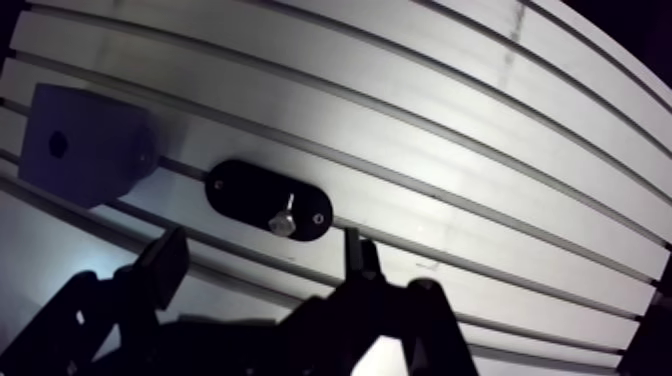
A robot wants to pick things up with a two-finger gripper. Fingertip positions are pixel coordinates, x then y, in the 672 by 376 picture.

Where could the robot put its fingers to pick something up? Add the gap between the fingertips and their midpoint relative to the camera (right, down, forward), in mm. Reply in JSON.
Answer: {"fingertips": [[101, 209], [119, 93]], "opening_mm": 90, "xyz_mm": [-168, -34, 251]}

